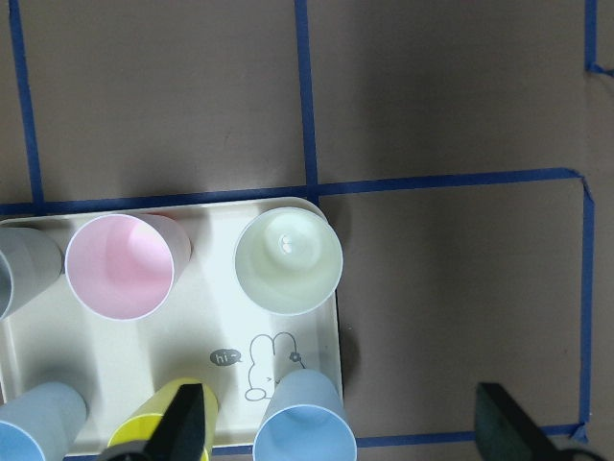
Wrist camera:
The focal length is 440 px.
Compared with the jaws, the white cup at (31, 256) is off to the left.
Relative to the camera, the white cup at (31, 256) sits at a depth of 14 in.
